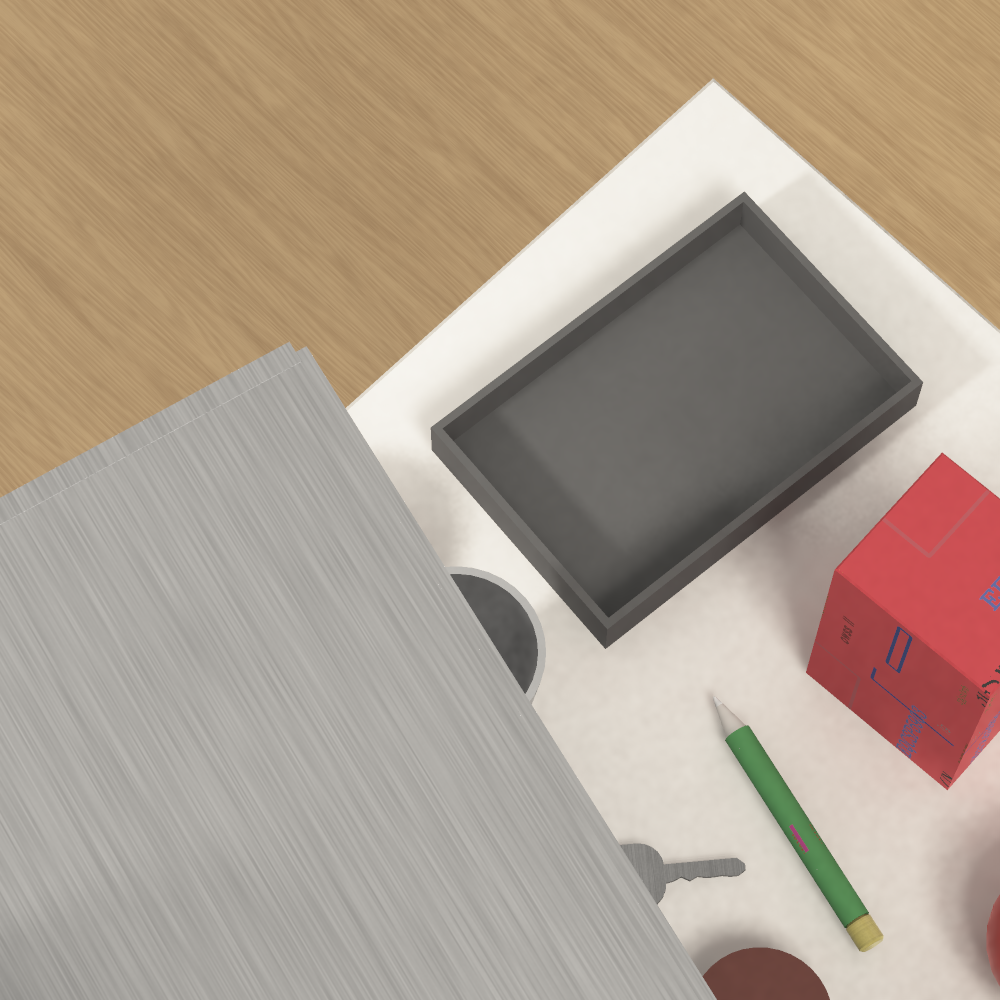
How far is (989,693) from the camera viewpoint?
119.5cm

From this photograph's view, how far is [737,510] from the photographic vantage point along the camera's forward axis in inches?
53.08

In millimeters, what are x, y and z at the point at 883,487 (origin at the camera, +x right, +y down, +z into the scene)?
(157, -5, 1355)

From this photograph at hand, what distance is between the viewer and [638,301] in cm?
138.2

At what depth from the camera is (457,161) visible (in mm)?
2430

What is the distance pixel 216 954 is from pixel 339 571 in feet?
0.36

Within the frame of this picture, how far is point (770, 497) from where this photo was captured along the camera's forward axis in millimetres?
1327

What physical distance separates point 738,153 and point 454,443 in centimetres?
18.8

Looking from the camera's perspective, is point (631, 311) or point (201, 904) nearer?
point (201, 904)

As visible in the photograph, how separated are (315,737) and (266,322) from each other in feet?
4.99

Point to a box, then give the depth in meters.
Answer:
(921, 623), 1.204 meters

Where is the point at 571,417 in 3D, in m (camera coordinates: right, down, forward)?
(0.029, -0.034, 1.363)

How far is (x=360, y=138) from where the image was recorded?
7.993 ft

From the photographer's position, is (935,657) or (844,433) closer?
(935,657)

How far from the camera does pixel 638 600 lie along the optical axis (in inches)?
51.64

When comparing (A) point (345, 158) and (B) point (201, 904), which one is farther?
(A) point (345, 158)

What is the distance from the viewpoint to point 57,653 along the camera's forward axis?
886mm

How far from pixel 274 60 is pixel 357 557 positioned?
5.266 feet
